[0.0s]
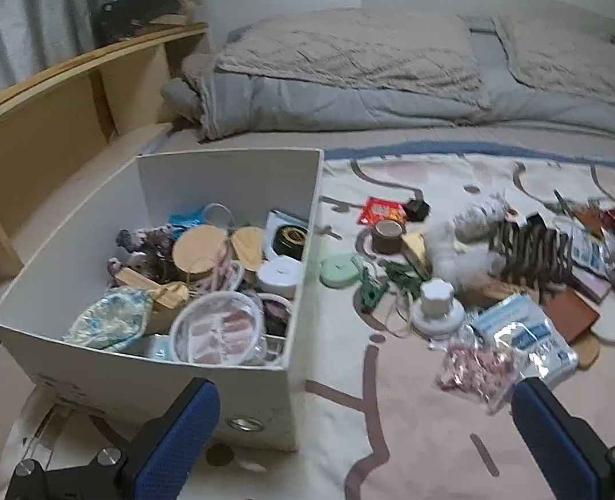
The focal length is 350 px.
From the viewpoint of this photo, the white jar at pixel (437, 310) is 285 millimeters away.
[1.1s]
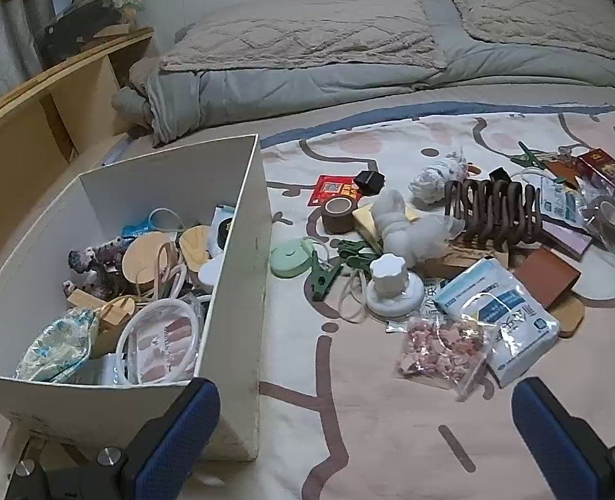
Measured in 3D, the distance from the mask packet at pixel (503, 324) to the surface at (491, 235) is 94 millimeters.
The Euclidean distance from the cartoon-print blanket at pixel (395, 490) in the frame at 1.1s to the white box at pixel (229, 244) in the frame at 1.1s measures 187 millimeters.
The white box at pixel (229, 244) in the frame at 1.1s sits 227 millimeters from the camera.
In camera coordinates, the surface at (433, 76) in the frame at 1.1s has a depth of 719 millimeters.
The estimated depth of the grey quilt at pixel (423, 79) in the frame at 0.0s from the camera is 754 millimeters.
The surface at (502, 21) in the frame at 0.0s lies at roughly 838 millimeters from the camera.
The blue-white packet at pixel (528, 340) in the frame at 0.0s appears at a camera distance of 245 millimeters.
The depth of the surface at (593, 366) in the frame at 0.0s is 221 millimeters.
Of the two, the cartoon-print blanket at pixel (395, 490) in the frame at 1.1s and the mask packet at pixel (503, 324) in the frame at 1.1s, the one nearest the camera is the cartoon-print blanket.
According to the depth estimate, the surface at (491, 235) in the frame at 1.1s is 283 millimeters from the camera.
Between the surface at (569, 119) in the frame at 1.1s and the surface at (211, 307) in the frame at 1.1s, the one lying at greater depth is the surface at (569, 119) in the frame at 1.1s.
